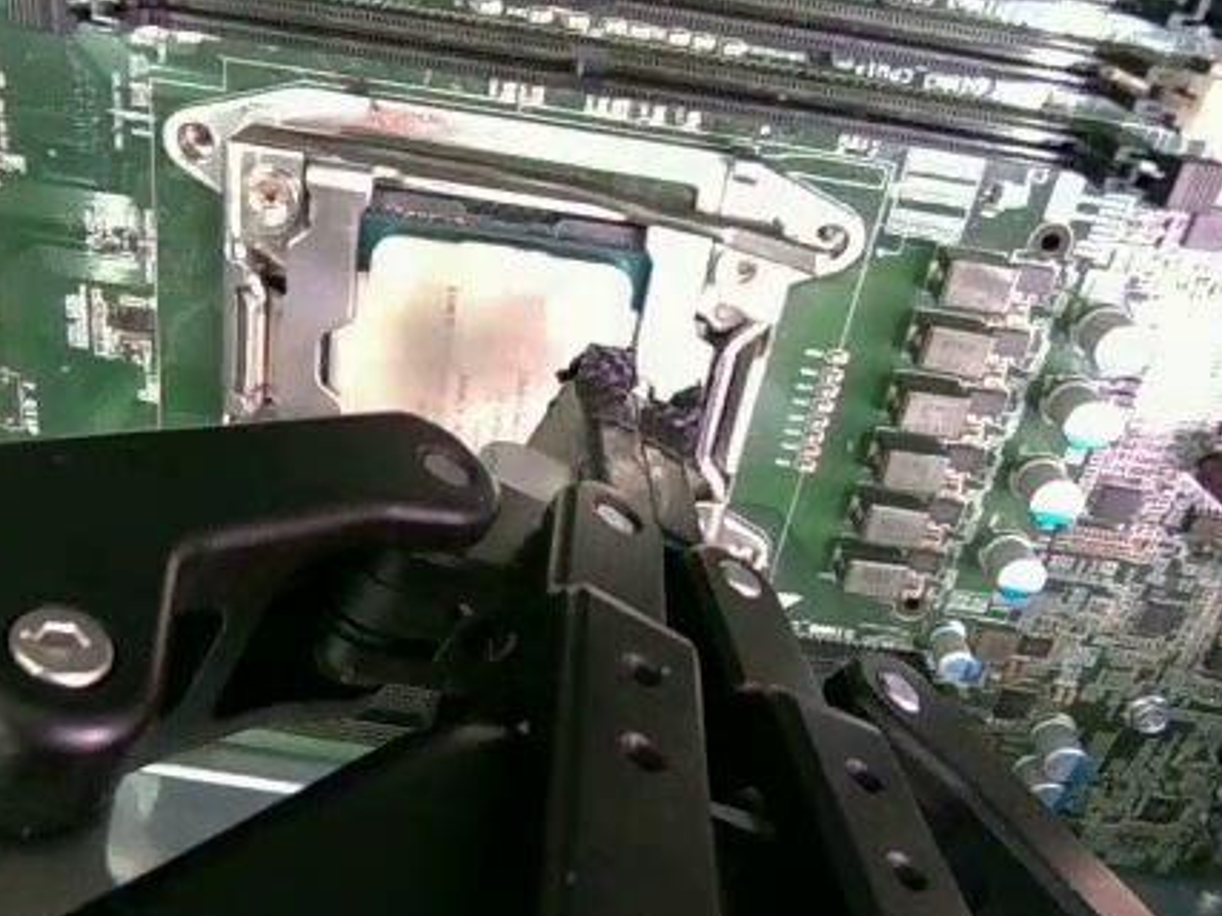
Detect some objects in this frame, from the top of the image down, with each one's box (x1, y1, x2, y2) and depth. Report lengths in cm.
1. silver cylindrical capacitor: [1070, 303, 1153, 378]; 16.4 cm
2. silver cylindrical capacitor: [1042, 378, 1128, 449]; 17.1 cm
3. silver cylindrical capacitor: [1013, 458, 1087, 530]; 17.8 cm
4. silver cylindrical capacitor: [982, 532, 1047, 604]; 18.5 cm
5. silver cylindrical capacitor: [927, 621, 982, 684]; 19.5 cm
6. silver cylindrical capacitor: [1030, 716, 1090, 784]; 20.5 cm

